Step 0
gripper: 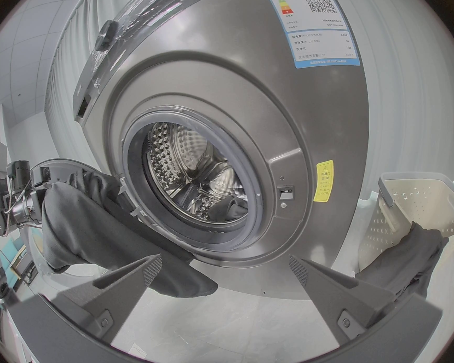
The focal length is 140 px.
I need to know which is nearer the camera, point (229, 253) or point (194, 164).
point (229, 253)
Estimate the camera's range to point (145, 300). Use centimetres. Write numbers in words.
forty-four centimetres
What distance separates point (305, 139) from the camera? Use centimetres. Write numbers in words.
thirteen centimetres
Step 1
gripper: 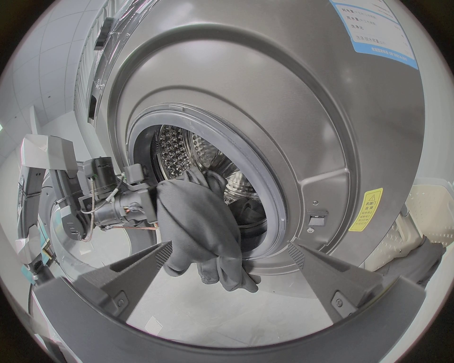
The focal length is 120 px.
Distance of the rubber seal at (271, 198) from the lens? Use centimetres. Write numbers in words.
eleven centimetres
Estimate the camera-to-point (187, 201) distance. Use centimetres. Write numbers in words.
sixteen centimetres
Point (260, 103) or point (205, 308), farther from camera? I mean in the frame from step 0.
point (205, 308)
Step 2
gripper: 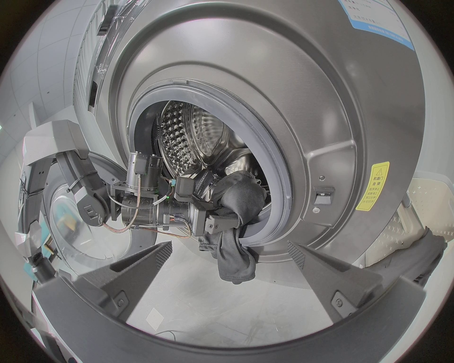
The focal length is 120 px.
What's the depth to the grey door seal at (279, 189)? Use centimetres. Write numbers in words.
twelve centimetres
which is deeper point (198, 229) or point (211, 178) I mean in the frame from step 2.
point (211, 178)
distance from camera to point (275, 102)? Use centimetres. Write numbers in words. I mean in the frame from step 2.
eight centimetres
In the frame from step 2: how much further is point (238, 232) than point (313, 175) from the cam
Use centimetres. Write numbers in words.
fourteen centimetres
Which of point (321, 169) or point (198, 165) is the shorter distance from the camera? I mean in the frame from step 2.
point (321, 169)
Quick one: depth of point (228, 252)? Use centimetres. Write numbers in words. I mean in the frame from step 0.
thirty-one centimetres
